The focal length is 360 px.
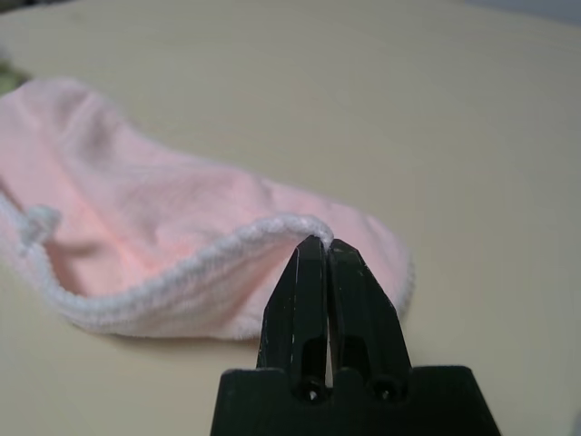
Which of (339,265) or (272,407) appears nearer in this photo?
(272,407)

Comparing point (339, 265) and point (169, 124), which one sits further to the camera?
point (169, 124)

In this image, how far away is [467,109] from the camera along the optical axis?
0.423 m

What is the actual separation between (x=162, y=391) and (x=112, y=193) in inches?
5.05

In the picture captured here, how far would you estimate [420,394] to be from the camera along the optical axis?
6.2 centimetres

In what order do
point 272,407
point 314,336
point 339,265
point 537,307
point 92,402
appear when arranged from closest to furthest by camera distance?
1. point 272,407
2. point 314,336
3. point 339,265
4. point 92,402
5. point 537,307

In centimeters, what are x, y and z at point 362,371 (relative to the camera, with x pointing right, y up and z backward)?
(1.7, -3.2, -7.6)

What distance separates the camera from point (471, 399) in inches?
2.40

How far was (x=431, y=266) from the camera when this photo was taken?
25.8cm

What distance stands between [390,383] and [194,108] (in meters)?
0.376

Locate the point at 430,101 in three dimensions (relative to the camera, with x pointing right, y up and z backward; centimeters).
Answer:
(17.8, 14.5, -43.3)

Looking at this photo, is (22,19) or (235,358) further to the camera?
(22,19)

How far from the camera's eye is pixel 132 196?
0.236 m

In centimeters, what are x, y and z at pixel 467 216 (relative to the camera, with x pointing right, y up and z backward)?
(15.2, 0.3, -29.6)

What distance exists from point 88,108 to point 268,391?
13.60 inches

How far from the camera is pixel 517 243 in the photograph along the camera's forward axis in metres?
0.278

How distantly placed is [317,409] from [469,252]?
0.818 ft

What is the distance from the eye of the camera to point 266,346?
0.080m

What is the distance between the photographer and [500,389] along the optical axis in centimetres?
20.0

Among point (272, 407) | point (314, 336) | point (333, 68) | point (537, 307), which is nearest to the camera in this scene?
point (272, 407)

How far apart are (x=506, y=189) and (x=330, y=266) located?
291mm

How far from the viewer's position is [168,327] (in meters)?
0.175

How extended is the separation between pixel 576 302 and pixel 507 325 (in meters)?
0.060
